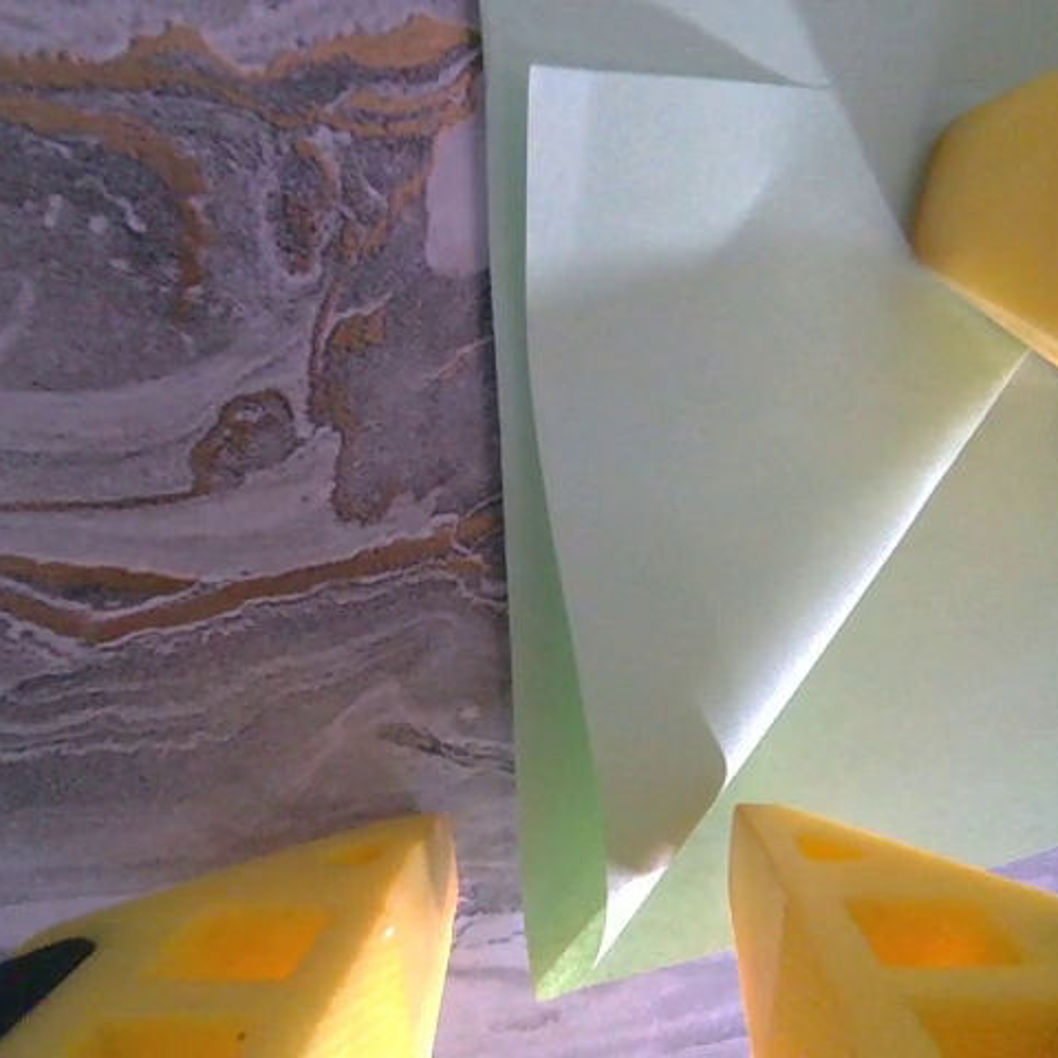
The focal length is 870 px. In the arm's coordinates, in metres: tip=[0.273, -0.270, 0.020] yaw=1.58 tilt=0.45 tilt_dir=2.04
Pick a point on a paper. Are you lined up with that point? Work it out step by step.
Paper: at (761, 386)
Spot straight below the gripper: (569, 834)
Offset right in the image: about 0.020 m
Offset up in the image: about 0.049 m
Image right, in the arm's axes = (cos(yaw), sin(yaw)) = (cos(1.58), sin(1.58)) = (-0.009, 1.000)
Image up, in the arm's axes = (-sin(yaw), cos(yaw)) = (-1.000, -0.009)
Move = offset right * image right + offset up * image up = 0.020 * (-0.009, 1.000) + 0.049 * (-1.000, -0.009) = (-0.049, 0.020) m
Goal = tip + move = (0.273, -0.270) + (-0.049, 0.020) = (0.224, -0.250) m
Distance to move = sqrt((-0.049)^2 + 0.020^2) = 0.053 m
Lined up (within 0.02 m)? 0.053 >= 0.02, so no
